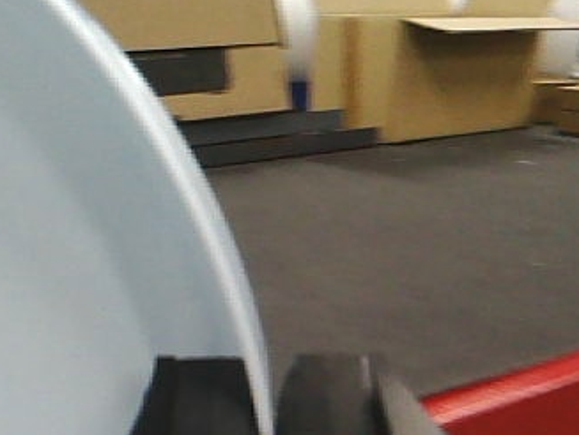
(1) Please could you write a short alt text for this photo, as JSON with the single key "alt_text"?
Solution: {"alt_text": "A blurry close view of a large pale curved object and a red edge, with cardboard boxes in the background"}
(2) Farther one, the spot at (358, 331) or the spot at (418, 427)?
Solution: spot at (358, 331)
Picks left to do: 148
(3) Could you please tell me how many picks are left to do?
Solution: There are 148 picks left to do.
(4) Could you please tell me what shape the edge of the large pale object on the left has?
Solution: A smooth, rounded curve
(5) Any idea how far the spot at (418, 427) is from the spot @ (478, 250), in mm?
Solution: 1019
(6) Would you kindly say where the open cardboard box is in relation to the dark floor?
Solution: The open cardboard box is resting on the dark floor.
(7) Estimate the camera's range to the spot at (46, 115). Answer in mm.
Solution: 129
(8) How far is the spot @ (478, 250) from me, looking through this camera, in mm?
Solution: 1091
